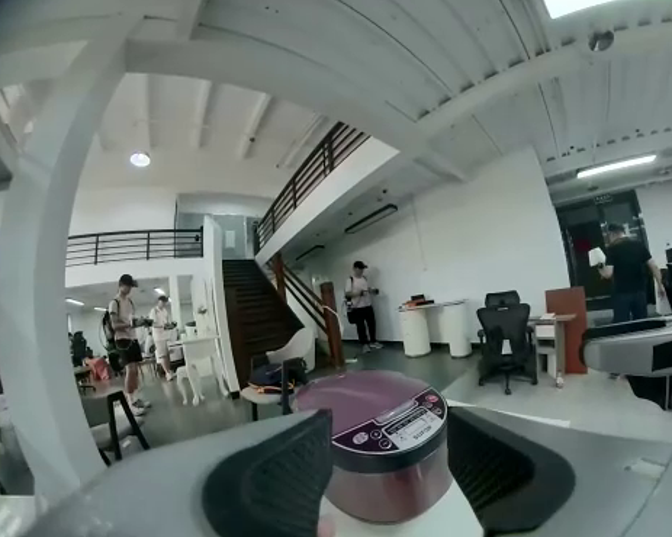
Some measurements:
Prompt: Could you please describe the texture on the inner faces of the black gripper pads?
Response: The black pads have a ridged, finely patterned texture.

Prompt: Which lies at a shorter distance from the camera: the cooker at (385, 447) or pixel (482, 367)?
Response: The cooker at (385, 447)

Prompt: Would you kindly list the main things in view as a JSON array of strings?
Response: ["gripper jaws", "rice cooker", "staircase", "railings", "office chair", "tables", "people", "ceiling lights", "white pillar"]

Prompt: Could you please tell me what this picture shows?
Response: It shows a wide-angle view of a bright indoor workspace with a staircase and several people, while a gripper is positioned around a purple-topped appliance in the foreground.

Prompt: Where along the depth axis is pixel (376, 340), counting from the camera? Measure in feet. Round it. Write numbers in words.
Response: Thirteen feet

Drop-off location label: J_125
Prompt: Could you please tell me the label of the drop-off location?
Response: J_125

